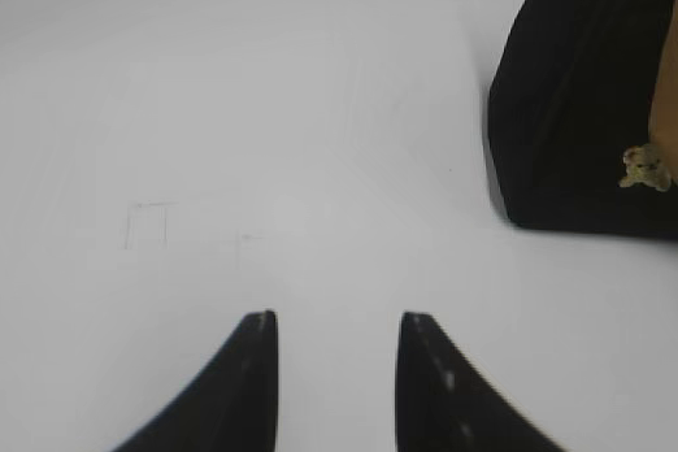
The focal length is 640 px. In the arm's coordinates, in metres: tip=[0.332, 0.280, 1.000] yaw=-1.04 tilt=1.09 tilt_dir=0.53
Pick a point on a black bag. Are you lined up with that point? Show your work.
Black bag: at (585, 91)
Spot straight below the gripper: below the image
Error right in the image ≈ 0.115 m
Error up in the image ≈ 0.175 m
Image right, in the arm's axes = (cos(yaw), sin(yaw)) = (cos(-1.04), sin(-1.04)) = (0.506, -0.862)
Image up, in the arm's axes = (-sin(yaw), cos(yaw)) = (0.862, 0.506)
Move = error right × image right + error up × image up = 0.115 × (0.506, -0.862) + 0.175 × (0.862, 0.506) = (0.209, -0.011) m
New position = tip + move = (0.332, 0.280) + (0.209, -0.011) = (0.541, 0.269) m
Length of the move = √(0.209² + (-0.011)²) = 0.209 m
Lined up (within 0.02 m)? 0.209 ≥ 0.02, so no
